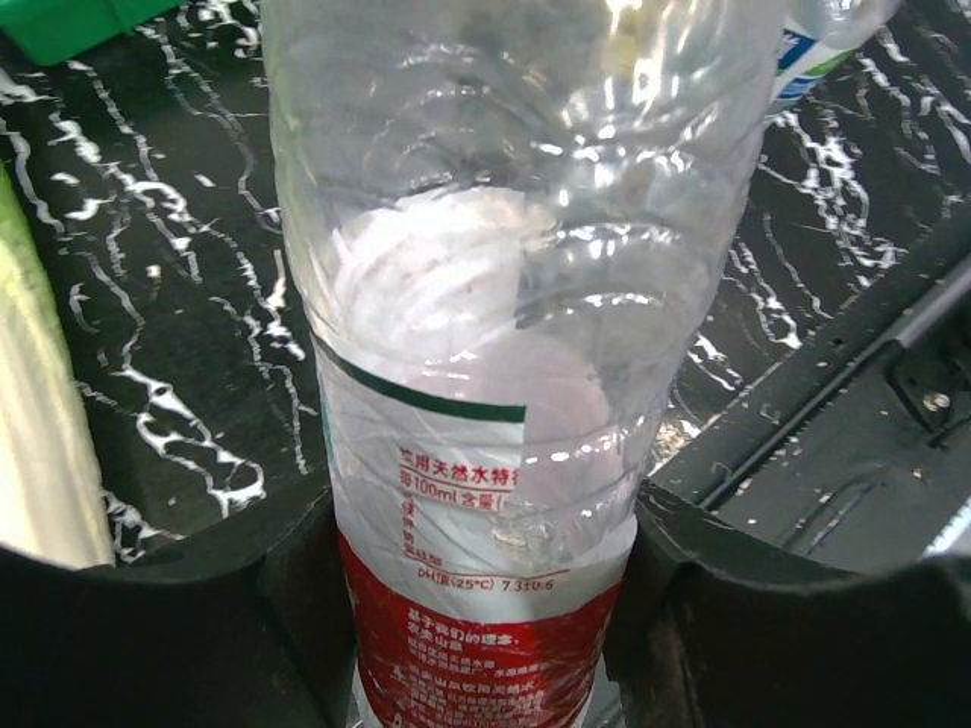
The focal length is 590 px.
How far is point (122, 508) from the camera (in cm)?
29.3
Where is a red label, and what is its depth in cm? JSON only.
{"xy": [433, 668], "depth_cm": 8.5}
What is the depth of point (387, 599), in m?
0.08
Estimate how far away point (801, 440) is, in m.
0.39
